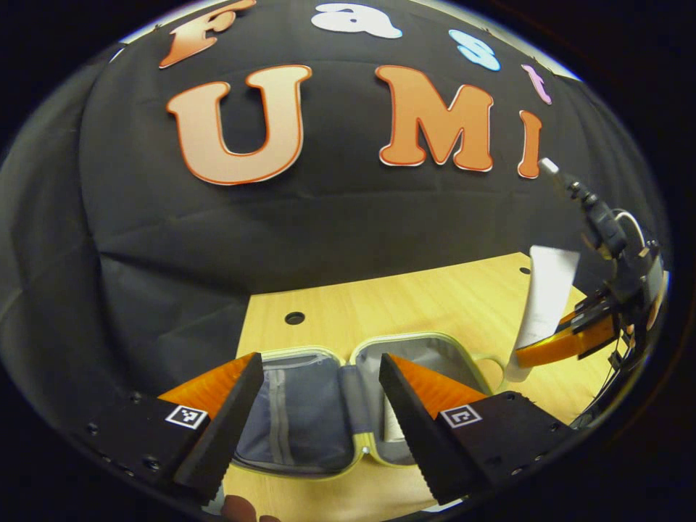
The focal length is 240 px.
Point (327, 425) has a depth from the camera of 0.290 metres.
The range from the camera to point (134, 172) is 0.348 metres.
A straight line from point (201, 220) to point (276, 284) would be 0.311 metres long.
